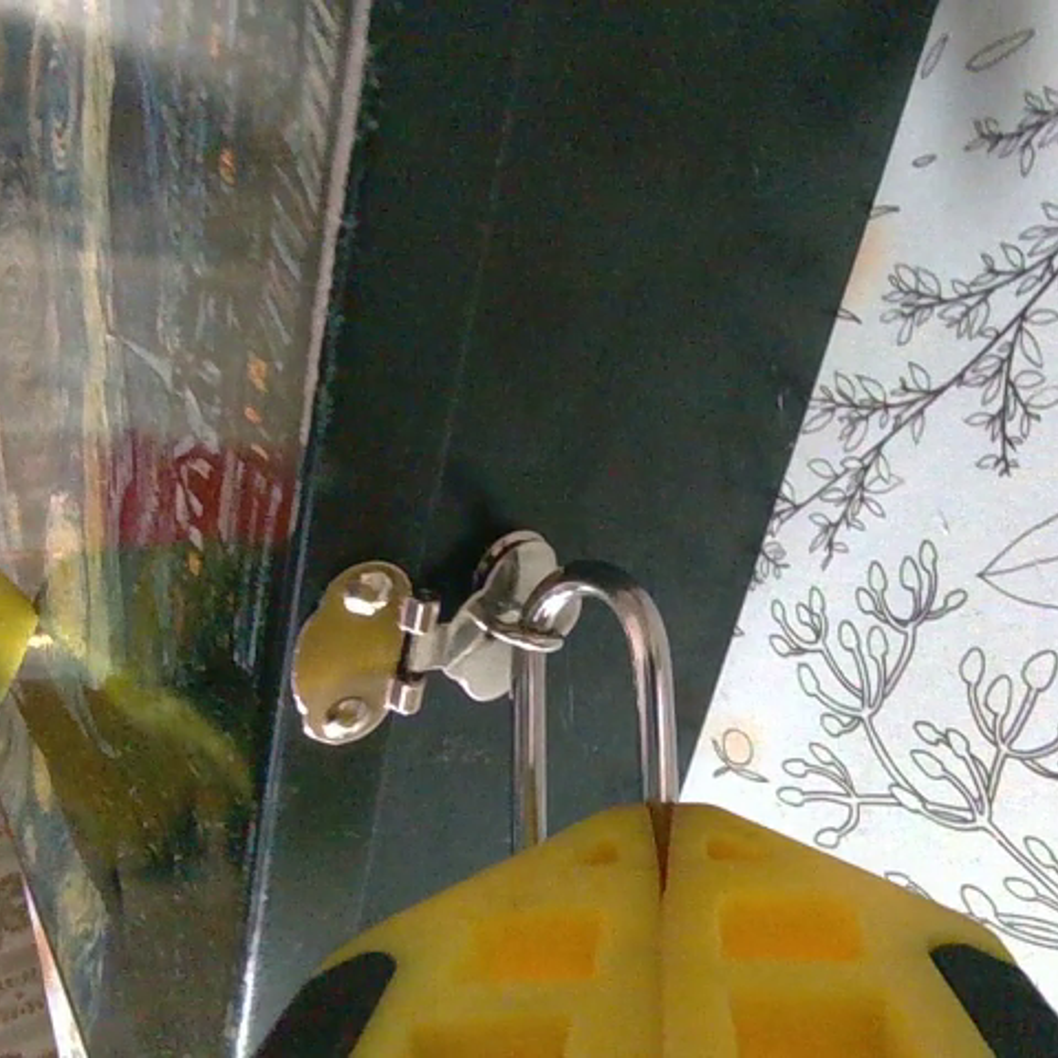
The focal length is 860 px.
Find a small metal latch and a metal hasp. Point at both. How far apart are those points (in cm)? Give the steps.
Small metal latch: at (371, 644), depth ≈ 9.0 cm
Metal hasp: at (578, 583), depth ≈ 9.4 cm
Offset across the image ≈ 2.2 cm
Depth offset = 9.4 - 9.0 = 0.4 cm
Straight-line distance = √(offset across the image² + depth offset²) = √(2.2² + 0.4²) = 2.2 cm
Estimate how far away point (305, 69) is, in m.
0.07
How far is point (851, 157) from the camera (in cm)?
12.4
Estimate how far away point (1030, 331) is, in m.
0.12
